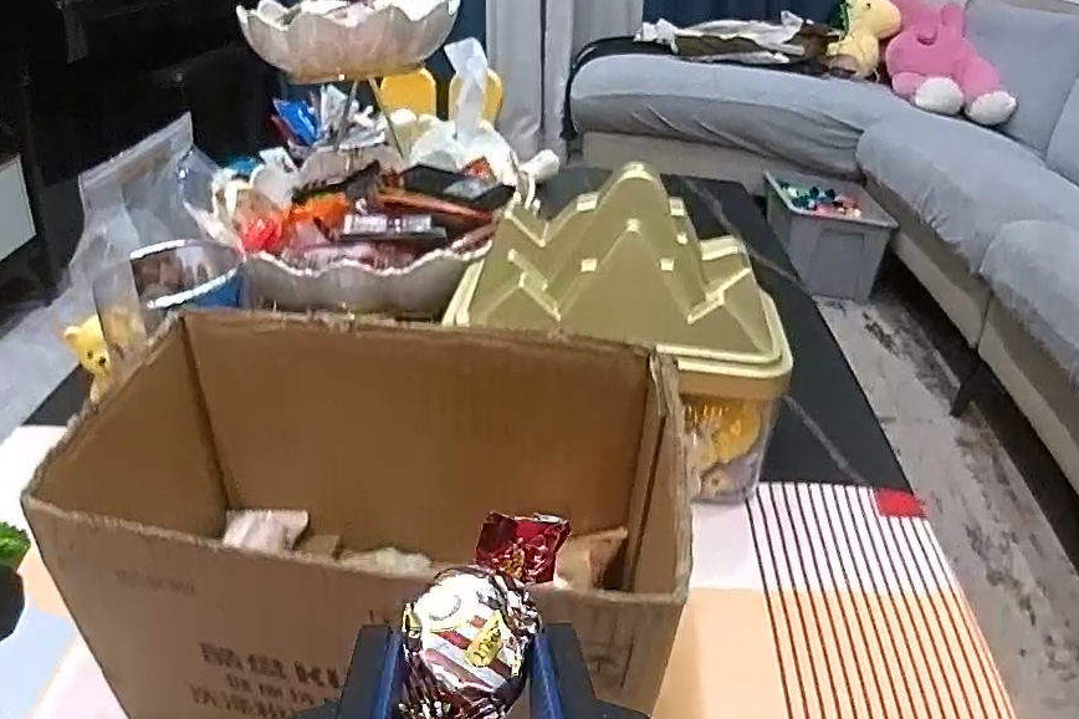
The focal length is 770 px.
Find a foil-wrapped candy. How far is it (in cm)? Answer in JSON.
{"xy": [470, 630], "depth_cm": 11.8}
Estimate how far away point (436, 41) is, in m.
0.606
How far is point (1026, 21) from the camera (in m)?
1.643
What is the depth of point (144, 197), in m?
0.620
